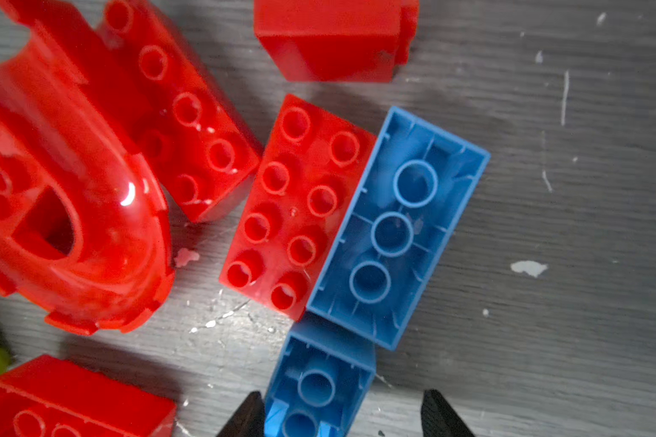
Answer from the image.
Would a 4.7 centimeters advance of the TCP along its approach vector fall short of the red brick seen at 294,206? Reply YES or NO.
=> NO
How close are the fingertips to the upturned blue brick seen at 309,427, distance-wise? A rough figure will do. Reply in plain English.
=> The upturned blue brick seen at 309,427 lies roughly 2 centimeters from the fingertips.
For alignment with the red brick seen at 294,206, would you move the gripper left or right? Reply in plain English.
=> From the hand's current position, the red brick seen at 294,206 is to the left.
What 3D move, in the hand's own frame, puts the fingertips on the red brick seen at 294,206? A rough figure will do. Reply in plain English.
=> Measured from the fingertips in the end effector's frame, the red brick seen at 294,206 lies 2 centimeters to the left, 6 centimeters up and 3 centimeters forward.
